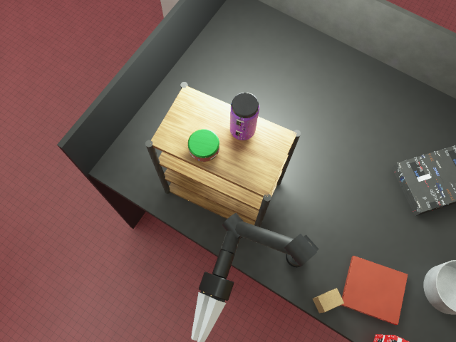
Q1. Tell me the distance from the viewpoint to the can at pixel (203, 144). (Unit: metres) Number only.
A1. 1.12

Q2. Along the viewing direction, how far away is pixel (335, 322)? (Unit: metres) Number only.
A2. 1.40

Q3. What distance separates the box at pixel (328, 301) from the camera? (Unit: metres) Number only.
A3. 1.34

